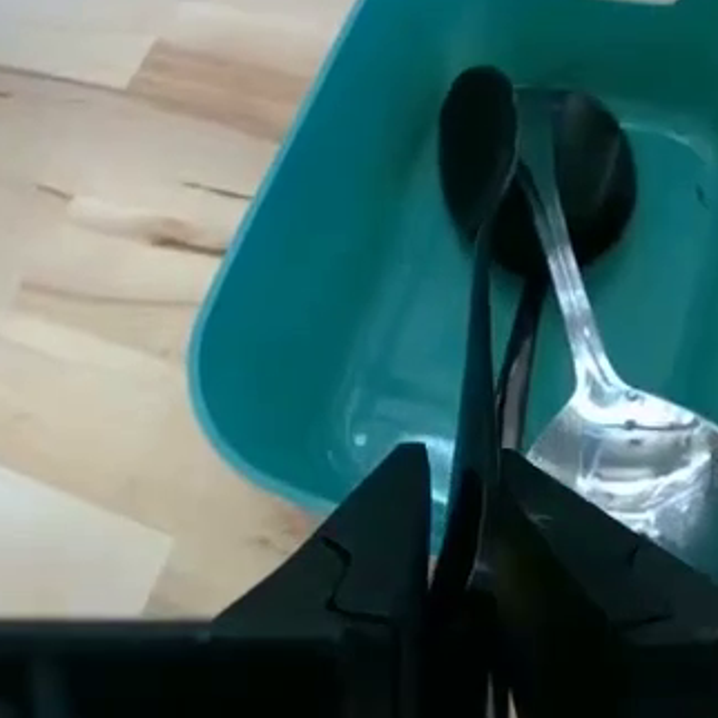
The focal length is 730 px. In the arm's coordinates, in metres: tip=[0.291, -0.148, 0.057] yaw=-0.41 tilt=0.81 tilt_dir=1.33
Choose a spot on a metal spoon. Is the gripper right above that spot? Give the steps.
Metal spoon: pixel (625, 429)
Going straight down, the gripper lands at: (487, 556)
Error right in the picture ~ 0.026 m
Error up in the picture ~ 0.009 m
Picture right, in the arm's axes = (cos(yaw), sin(yaw)) = (cos(-0.41), sin(-0.41)) = (0.917, -0.399)
Picture up, in the arm's axes = (-sin(yaw), cos(yaw)) = (0.399, 0.917)
Move = error right * picture right + error up * picture up = 0.026 * (0.917, -0.399) + 0.009 * (0.399, 0.917) = (0.027, -0.002) m
Goal = tip + move = (0.291, -0.148) + (0.027, -0.002) = (0.318, -0.150) m
Distance to move = sqrt(0.027**2 + (-0.002)**2) = 0.027 m
Lined up (within 0.02 m)? 0.027 >= 0.02, so no
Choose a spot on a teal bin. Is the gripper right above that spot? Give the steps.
Teal bin: pixel (324, 239)
Going straight down, the gripper lands at: (487, 556)
Error right in the picture ~ -0.032 m
Error up in the picture ~ 0.067 m
Picture right, in the arm's axes = (cos(yaw), sin(yaw)) = (cos(-0.41), sin(-0.41)) = (0.917, -0.399)
Picture up, in the arm's axes = (-sin(yaw), cos(yaw)) = (0.399, 0.917)
Move = error right * picture right + error up * picture up = -0.032 * (0.917, -0.399) + 0.067 * (0.399, 0.917) = (-0.003, 0.074) m
Goal = tip + move = (0.291, -0.148) + (-0.003, 0.074) = (0.288, -0.074) m
Distance to move = sqrt((-0.003)**2 + 0.074**2) = 0.074 m
Lined up (within 0.02 m)? 0.074 >= 0.02, so no
